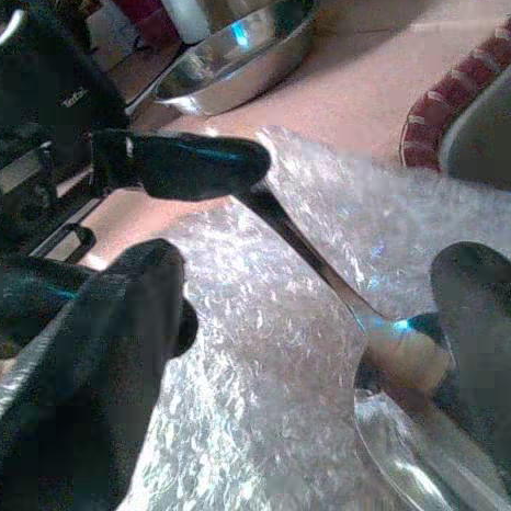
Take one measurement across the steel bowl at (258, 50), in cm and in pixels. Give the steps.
Physical span ≈ 12.8 cm
Endpoints: (168, 103), (313, 19)
Span in pixels = √((313 − 168)² + (103 − 19)²) = 168 px
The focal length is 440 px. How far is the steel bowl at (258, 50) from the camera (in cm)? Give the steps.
Distance = focal length × physical span / span in pixels = 440 × 12.8 / 168 = 33.5 cm
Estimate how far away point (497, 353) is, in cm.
7.2
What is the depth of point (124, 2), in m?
0.62
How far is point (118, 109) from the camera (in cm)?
44.9
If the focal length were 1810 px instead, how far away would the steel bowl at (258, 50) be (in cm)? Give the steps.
Distance = focal length × physical span / span in pixels = 1810 × 12.8 / 168 = 137.9 cm
